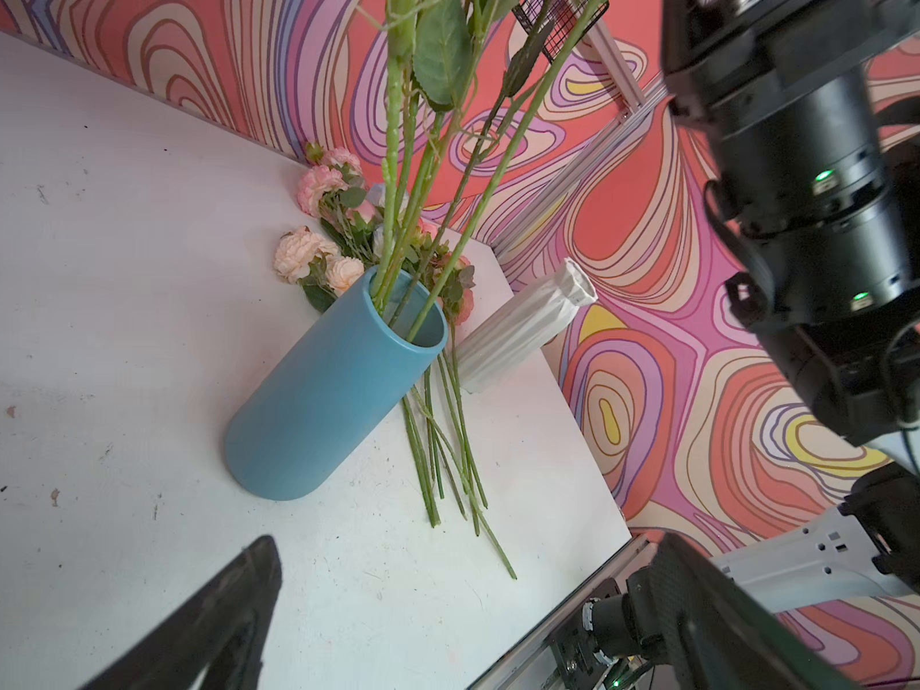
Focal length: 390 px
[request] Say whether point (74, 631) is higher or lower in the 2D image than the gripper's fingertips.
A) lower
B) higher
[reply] A
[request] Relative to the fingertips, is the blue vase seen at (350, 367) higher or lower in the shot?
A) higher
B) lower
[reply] A
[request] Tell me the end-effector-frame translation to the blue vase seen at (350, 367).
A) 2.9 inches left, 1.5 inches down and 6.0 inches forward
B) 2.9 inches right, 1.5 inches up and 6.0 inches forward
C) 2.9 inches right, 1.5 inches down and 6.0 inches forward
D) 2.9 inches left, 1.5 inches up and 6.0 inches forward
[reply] A
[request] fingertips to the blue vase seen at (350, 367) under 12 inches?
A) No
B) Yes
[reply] B
